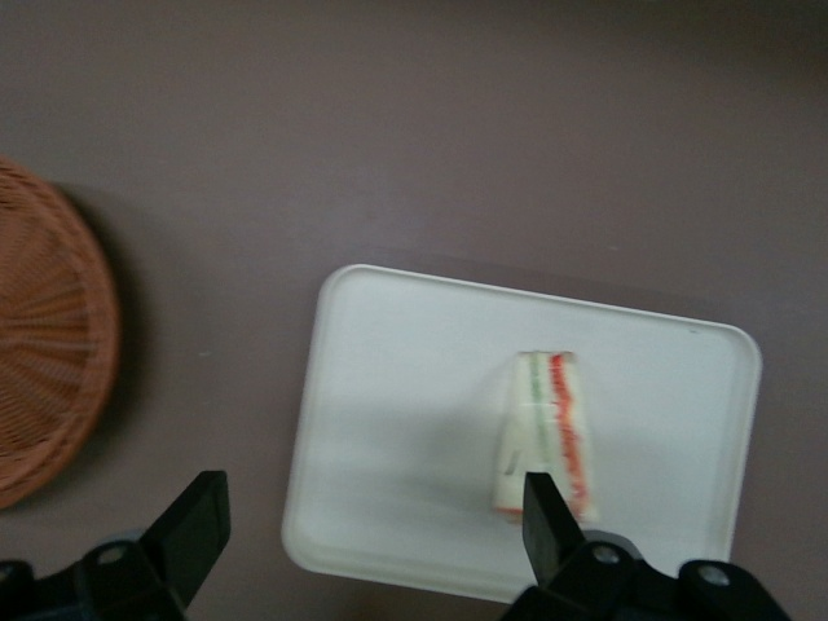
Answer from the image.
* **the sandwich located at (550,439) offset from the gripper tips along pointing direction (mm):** 254
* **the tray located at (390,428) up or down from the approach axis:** down
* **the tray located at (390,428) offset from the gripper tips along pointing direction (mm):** 258
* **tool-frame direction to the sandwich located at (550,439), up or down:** down
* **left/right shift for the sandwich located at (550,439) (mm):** right: 128
